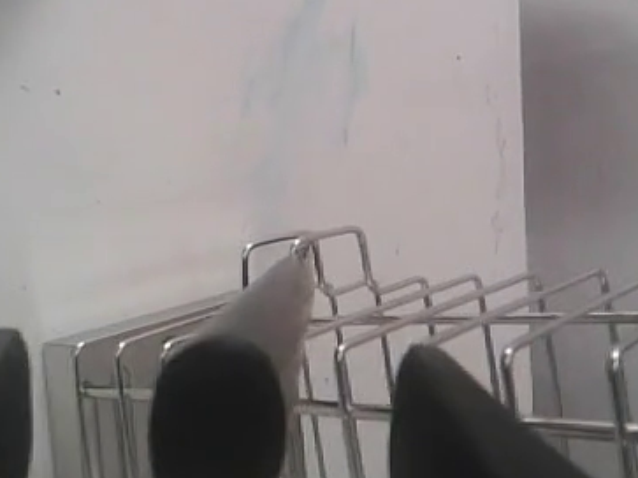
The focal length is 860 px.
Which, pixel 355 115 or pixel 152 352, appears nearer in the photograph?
pixel 152 352

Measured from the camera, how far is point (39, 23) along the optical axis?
25.6cm

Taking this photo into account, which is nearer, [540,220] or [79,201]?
[79,201]

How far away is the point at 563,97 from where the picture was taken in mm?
602

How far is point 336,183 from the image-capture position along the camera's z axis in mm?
370

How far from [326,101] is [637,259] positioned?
1.004 ft

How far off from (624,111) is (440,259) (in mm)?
221

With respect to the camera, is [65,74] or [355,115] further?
[355,115]

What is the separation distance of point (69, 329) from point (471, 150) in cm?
27.6

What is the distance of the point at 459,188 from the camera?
1.499ft

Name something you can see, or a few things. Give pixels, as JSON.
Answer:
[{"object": "knife", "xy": [222, 420]}, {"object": "holder", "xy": [515, 334]}]

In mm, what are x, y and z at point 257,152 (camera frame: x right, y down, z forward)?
(-23, -33, 330)

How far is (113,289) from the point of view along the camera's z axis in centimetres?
26.9

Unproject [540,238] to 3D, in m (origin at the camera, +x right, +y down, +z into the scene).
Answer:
(0.152, -0.001, 0.620)

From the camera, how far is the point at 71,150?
262 mm

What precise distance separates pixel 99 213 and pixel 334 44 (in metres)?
0.152

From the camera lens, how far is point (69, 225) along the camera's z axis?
258 millimetres

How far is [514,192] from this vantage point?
20.09 inches
